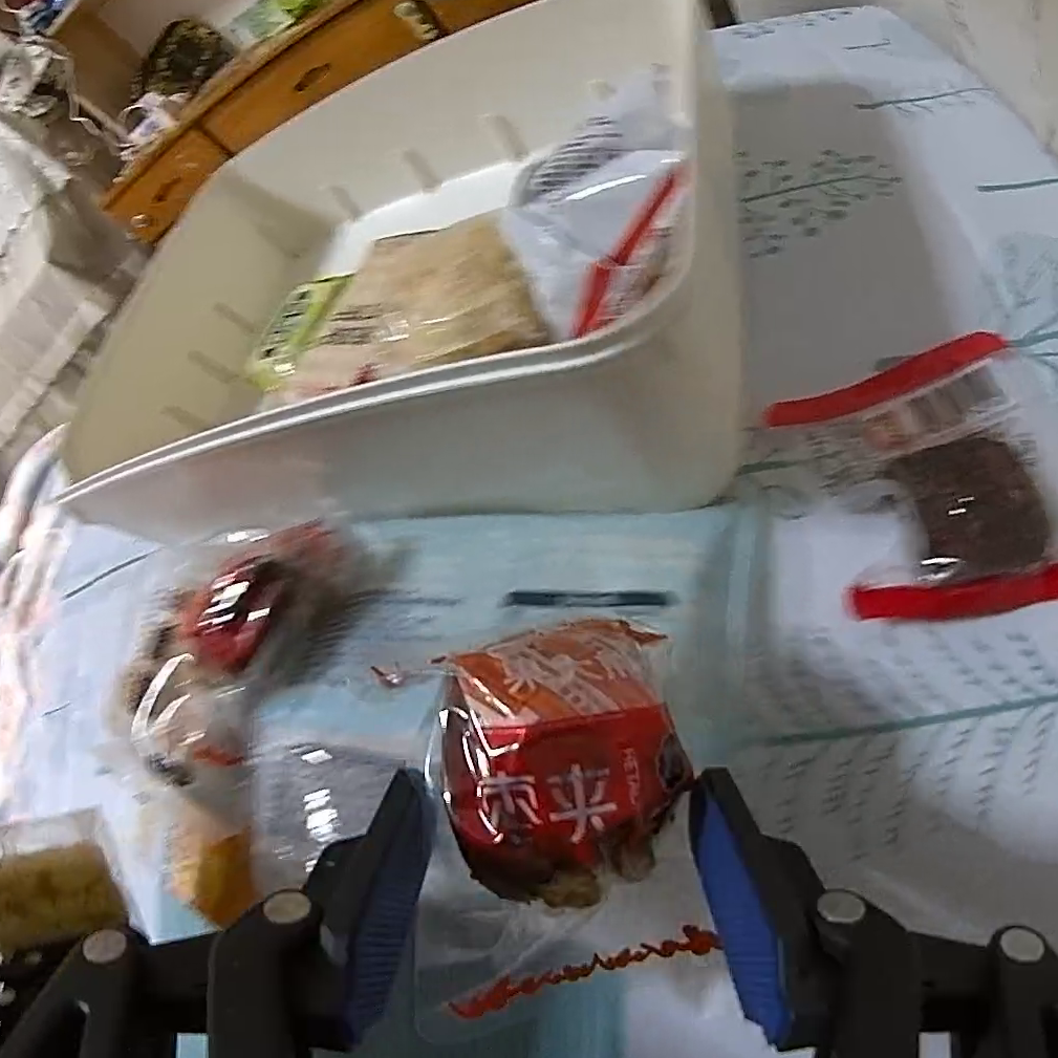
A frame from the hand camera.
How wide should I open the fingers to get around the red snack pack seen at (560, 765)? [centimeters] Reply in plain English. The red snack pack seen at (560, 765) is roughly 4.1 cm across.
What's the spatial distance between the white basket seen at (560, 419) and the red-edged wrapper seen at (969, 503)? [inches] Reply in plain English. Between the white basket seen at (560, 419) and the red-edged wrapper seen at (969, 503), the distance is 4.0 in.
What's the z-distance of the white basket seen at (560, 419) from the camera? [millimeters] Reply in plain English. The white basket seen at (560, 419) has a depth from the camera of 130 mm.
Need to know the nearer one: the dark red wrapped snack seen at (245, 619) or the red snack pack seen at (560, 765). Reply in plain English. From the camera's viewpoint, the closer of the dark red wrapped snack seen at (245, 619) and the red snack pack seen at (560, 765) is the red snack pack.
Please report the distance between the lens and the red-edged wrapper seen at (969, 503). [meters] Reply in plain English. Along the camera's viewing axis, the red-edged wrapper seen at (969, 503) is 0.135 m out.
